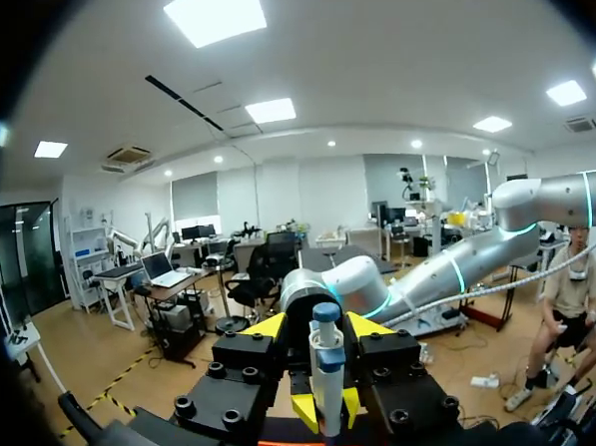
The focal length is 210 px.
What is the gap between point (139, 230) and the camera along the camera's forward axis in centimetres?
414.8

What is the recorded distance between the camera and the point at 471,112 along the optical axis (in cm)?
202.4

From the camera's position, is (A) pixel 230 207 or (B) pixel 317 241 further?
(A) pixel 230 207

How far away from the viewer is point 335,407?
0.12 m

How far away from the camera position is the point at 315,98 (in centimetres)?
230.7

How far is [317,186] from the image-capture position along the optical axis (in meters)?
4.89

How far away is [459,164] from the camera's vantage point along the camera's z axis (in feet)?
14.73

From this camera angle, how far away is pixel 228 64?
4.722ft

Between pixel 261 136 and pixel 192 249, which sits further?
pixel 192 249

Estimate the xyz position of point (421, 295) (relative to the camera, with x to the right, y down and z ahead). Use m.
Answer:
(0.235, 0.138, 0.337)

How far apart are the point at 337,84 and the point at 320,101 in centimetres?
45.2

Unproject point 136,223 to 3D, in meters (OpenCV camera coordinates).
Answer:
(-3.973, -0.046, 4.076)

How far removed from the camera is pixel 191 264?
474.8 centimetres

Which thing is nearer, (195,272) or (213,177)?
(195,272)

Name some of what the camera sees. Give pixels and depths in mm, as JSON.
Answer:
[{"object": "pipette", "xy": [326, 370], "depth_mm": 116}]

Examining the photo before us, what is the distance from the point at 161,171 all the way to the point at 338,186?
165.15 inches

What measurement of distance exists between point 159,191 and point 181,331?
469.3 cm

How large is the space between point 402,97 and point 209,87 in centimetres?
228.3
